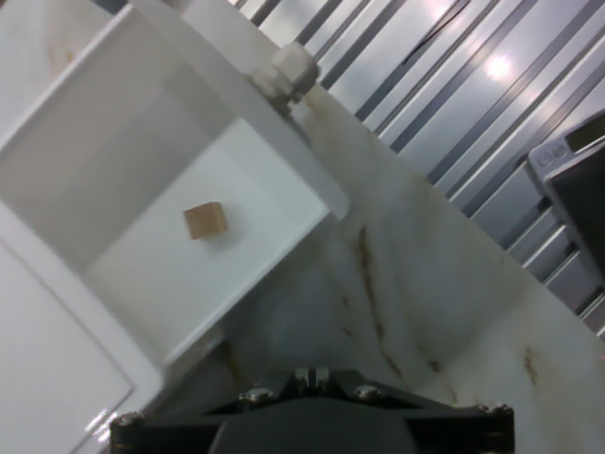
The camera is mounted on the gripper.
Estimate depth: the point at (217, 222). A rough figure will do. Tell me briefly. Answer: The camera is 37cm from the point at (217, 222).
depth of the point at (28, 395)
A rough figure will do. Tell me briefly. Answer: The point at (28, 395) sits about 30cm away.
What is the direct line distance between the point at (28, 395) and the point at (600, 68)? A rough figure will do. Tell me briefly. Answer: Just about 46cm.
